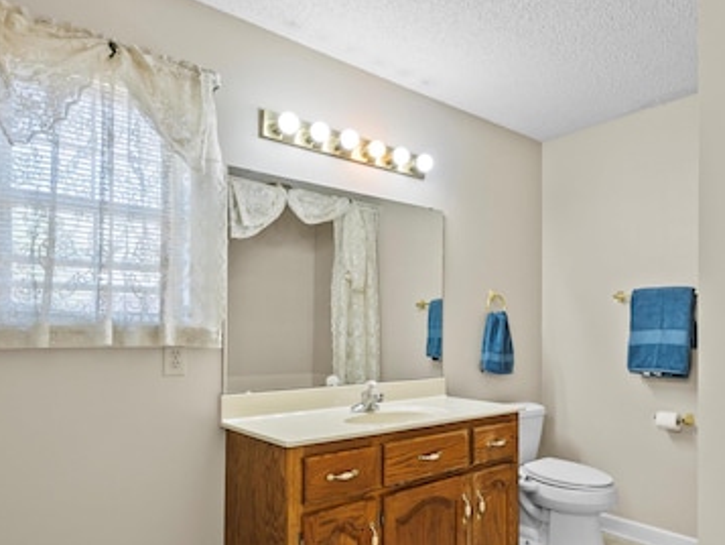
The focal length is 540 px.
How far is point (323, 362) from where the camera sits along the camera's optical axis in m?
2.46

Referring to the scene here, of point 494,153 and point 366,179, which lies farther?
point 494,153

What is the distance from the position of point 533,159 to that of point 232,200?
6.86 ft

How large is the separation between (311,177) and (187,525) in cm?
152

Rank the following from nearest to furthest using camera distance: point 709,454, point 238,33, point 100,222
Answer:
point 709,454, point 100,222, point 238,33

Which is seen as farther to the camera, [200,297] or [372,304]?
[372,304]

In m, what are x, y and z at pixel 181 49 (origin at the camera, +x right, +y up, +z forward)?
(-0.67, 0.83, 2.18)

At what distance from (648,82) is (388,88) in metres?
1.31

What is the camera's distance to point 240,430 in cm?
200

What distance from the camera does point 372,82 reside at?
2712 mm

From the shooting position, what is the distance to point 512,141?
3.37 meters

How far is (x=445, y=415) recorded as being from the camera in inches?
88.2

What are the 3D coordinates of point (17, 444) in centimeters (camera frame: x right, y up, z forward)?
(-108, -55, 177)

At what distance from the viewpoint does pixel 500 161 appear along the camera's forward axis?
10.8ft

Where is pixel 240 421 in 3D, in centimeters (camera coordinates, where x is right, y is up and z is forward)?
(-46, -59, 210)

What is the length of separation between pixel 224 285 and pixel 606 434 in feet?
7.64

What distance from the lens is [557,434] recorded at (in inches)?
128

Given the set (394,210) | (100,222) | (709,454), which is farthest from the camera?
(394,210)

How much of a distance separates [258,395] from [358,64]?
159 centimetres

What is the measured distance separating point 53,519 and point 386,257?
5.62 ft

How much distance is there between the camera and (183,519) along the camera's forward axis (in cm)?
202

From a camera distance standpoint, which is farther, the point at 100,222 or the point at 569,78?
the point at 569,78

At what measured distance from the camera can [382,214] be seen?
273 cm
